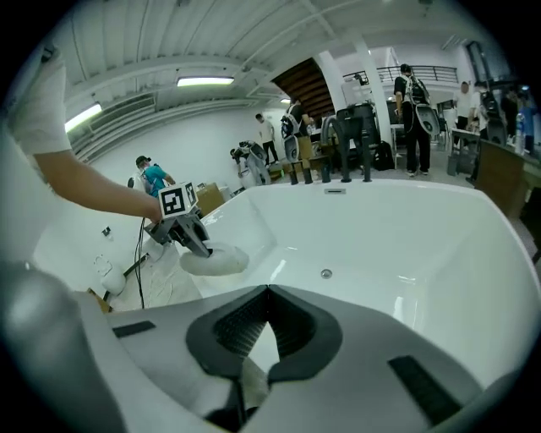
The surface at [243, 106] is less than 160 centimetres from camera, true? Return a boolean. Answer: False
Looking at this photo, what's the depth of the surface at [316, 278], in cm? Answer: The depth is 65.4 centimetres.
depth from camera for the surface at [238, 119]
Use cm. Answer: Estimated at 325.8 centimetres.
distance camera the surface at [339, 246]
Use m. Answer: Around 0.632 metres.
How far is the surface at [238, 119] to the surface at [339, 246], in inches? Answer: About 172.9 inches, straight-line.
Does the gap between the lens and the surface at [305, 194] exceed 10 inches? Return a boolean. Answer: True
